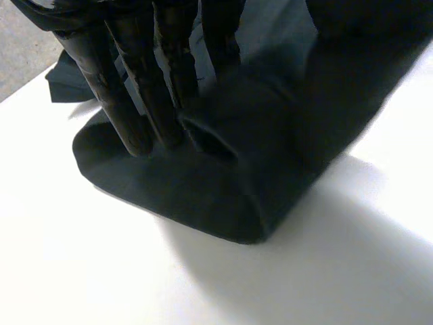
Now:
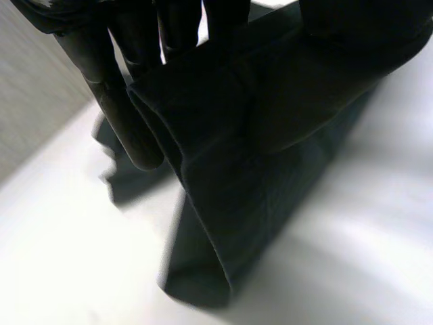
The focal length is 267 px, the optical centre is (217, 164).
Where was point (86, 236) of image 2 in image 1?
[68, 151]
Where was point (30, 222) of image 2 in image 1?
[17, 136]
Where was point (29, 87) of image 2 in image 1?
out of view
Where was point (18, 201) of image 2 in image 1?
[10, 118]
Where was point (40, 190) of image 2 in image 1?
[33, 108]
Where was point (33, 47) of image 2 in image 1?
out of view
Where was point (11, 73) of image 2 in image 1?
out of view
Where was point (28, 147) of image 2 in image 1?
[29, 67]
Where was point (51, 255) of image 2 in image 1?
[29, 167]
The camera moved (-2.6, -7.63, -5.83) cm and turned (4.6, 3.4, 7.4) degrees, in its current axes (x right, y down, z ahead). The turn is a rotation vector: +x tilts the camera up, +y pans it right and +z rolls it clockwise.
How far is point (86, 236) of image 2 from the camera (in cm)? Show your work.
Same point in image 1: (68, 151)
Lens distortion: small
With the camera's turn undone = (68, 151) rotated by (-4.6, -3.4, -7.4) degrees = (47, 193)
Shift in y = 193 - 236 = -43 px
Pixels from centre = 193 - 164 = 29 px
Depth = (focal length * move down - pixels from centre * move ahead) / shift = (267 * (-7.63) - 29 * (-5.83)) / (-43) = (-2037.21 - (-169.07)) / (-43) = -1868.14 / (-43) = 43.4 cm
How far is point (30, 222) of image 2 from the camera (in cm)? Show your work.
Same point in image 1: (17, 136)
Lens distortion: small
With the camera's turn undone = (17, 136) rotated by (-4.6, -3.4, -7.4) degrees = (-9, 185)
Shift in x = -9 - 30 = -39 px
Pixels from centre = -9 - 217 = -226 px
Depth = (focal length * move right - pixels from centre * move ahead) / shift = (267 * (-2.6) - (-226) * (-5.83)) / (-39) = (-694.2 - 1317.58) / (-39) = -2011.78 / (-39) = 51.6 cm
